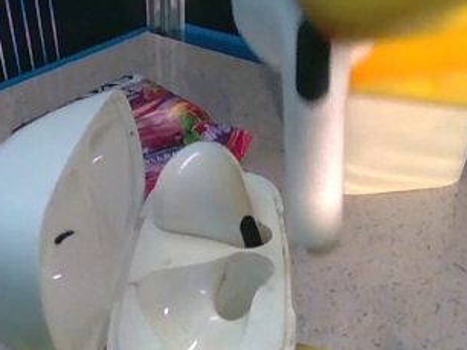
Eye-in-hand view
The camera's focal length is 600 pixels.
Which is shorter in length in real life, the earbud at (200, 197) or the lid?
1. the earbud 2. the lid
1
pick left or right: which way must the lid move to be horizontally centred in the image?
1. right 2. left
1
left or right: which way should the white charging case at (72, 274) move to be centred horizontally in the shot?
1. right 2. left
1
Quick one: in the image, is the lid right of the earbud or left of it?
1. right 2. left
2
